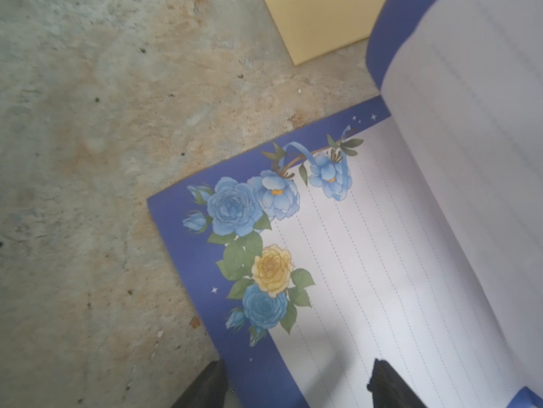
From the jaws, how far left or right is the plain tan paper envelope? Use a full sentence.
Centering the tool tip on the plain tan paper envelope calls for a sideways translation of 13 millimetres right.

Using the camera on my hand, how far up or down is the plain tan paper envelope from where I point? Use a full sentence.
In the gripper frame, the vertical correction needed to align with the plain tan paper envelope is 117 millimetres up.

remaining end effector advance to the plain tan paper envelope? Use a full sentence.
Counting only the direction the gripper points, the plain tan paper envelope is ahead of the jaw tips by 86 millimetres.

